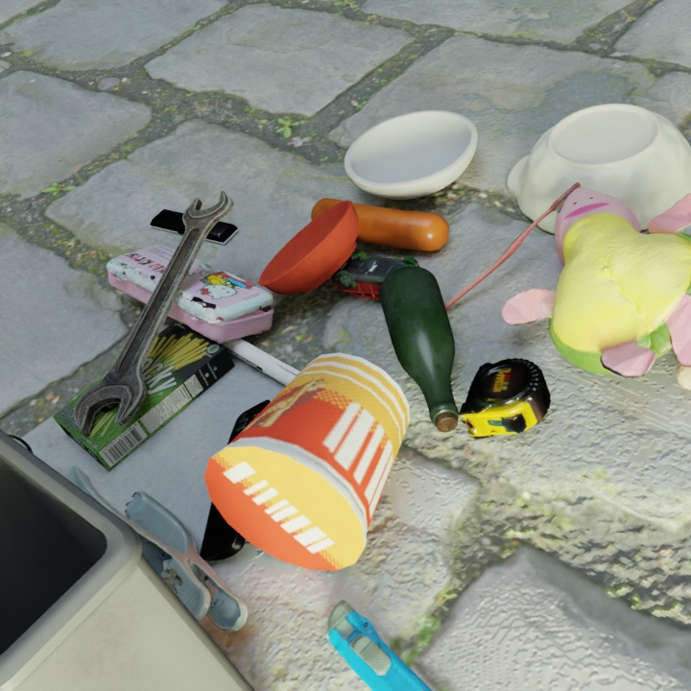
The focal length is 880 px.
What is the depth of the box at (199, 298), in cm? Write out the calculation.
Endpoints: (110, 259), (271, 327)
True size ≈ 17.4 cm
Size in the image = √((271 − 110)² + (327 − 259)²) = 175 px
Distance from the camera = focal length × true size / size in the image = 880 × 17.4 / 175 = 87.5 cm
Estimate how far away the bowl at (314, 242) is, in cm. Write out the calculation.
Endpoints: (264, 287), (352, 203)
True size ≈ 12.0 cm
Size in the image = √((352 − 264)² + (287 − 203)²) = 122 px
Distance from the camera = focal length × true size / size in the image = 880 × 12.0 / 122 = 86.6 cm
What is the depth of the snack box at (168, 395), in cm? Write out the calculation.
Endpoints: (81, 446), (209, 340)
True size ≈ 15.5 cm
Size in the image = √((209 − 81)² + (446 − 340)²) = 166 px
Distance from the camera = focal length × true size / size in the image = 880 × 15.5 / 166 = 82.2 cm
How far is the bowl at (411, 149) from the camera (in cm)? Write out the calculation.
Endpoints: (344, 167), (478, 137)
True size ≈ 15.2 cm
Size in the image = √((478 − 344)² + (167 − 137)²) = 137 px
Distance from the camera = focal length × true size / size in the image = 880 × 15.2 / 137 = 97.6 cm
